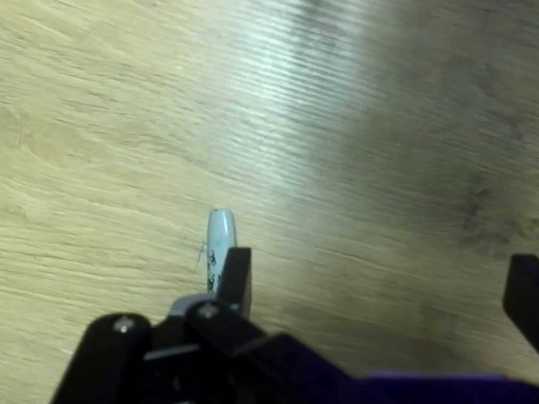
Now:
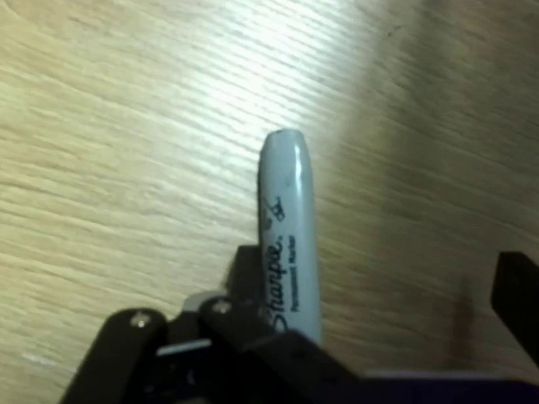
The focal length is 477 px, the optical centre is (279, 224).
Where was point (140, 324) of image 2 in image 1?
on the gripper
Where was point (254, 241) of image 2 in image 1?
[186, 279]
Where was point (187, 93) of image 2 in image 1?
[140, 191]
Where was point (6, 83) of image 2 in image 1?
[36, 197]
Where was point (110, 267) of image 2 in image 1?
[104, 300]
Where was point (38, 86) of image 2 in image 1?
[53, 197]
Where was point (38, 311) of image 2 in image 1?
[67, 327]
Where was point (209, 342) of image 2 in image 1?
on the gripper
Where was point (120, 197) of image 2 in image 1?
[106, 259]
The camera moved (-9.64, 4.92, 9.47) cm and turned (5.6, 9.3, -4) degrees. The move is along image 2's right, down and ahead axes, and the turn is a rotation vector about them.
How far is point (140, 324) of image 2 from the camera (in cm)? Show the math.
In image 1: it moves with the camera, so can't triangulate
Depth ≈ 10.7 cm
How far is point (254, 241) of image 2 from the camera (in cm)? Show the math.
In image 1: (186, 279)
Lens distortion: small
Corrected for the turn = (186, 279) rotated by (-5.6, -9.3, 4) degrees = (94, 321)
Shift in x = 94 − 254 = -160 px
Pixels from centre = 94 − 279 = -185 px
Depth = (focal length × move right − pixels from centre × move ahead) ÷ shift = (477 × (-9.64) − (-185) × 9.47) ÷ (-160) = (-4598.28 − (-1751.95)) ÷ (-160) = -2846.33 ÷ (-160) = 17.8 cm
